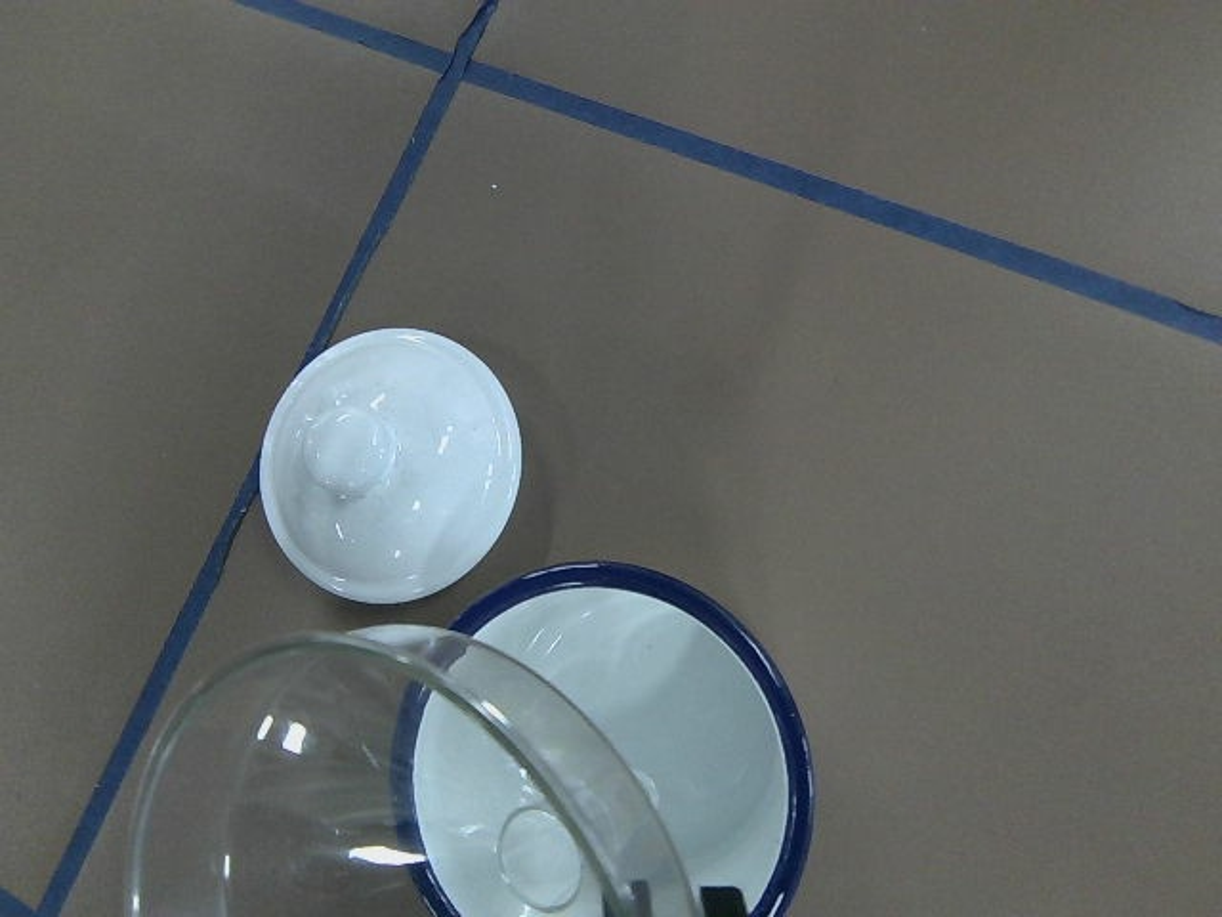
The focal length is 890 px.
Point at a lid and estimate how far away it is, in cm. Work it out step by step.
Location: (392, 444)
Endpoints: (390, 329), (390, 600)
Apparent size = 600 - 329 = 271 px
Physical size ≈ 10.4 cm
Depth = focal length · physical size / apparent size = 890 · 10.4 / 271 = 34.2 cm
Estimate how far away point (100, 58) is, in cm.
41.6
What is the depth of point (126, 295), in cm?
39.4
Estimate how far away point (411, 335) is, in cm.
34.3
